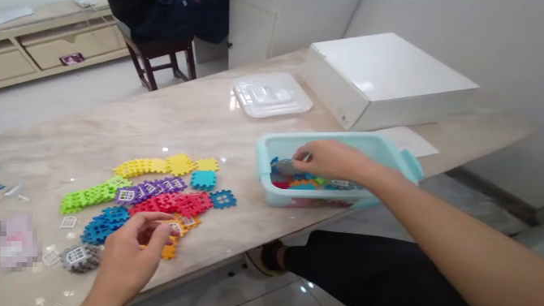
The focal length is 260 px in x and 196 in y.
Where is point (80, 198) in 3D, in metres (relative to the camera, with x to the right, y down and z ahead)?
(-0.409, 0.130, 0.462)

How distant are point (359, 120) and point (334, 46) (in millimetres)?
298

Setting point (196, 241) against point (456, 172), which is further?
point (456, 172)

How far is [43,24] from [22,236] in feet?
5.176

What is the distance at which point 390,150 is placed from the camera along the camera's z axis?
0.557 metres

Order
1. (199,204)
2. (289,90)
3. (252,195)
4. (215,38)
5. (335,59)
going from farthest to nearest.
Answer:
(215,38) > (289,90) > (335,59) > (252,195) > (199,204)

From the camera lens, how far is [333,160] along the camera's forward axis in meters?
0.452

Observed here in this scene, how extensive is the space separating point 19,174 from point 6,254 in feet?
0.857

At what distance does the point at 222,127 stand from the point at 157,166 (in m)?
0.239

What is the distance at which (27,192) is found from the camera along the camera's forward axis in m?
0.469

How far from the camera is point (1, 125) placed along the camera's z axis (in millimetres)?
1208

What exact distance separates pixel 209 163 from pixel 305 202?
0.239 m

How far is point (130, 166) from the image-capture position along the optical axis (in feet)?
1.808

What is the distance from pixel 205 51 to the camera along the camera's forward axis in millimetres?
1869

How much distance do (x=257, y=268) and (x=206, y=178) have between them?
40.6 centimetres

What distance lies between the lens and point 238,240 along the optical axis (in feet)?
1.626

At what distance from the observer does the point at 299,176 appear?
1.950 feet

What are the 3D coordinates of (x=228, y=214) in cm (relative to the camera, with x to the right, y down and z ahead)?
(-8.8, 17.2, 52.7)

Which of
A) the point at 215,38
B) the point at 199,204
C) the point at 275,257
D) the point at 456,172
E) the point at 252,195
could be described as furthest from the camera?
the point at 456,172

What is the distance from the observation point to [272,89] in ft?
2.833

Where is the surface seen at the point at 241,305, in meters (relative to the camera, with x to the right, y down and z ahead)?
(-0.087, 0.628, 0.761)

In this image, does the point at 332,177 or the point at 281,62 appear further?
the point at 281,62

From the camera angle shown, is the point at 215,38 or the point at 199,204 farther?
the point at 215,38
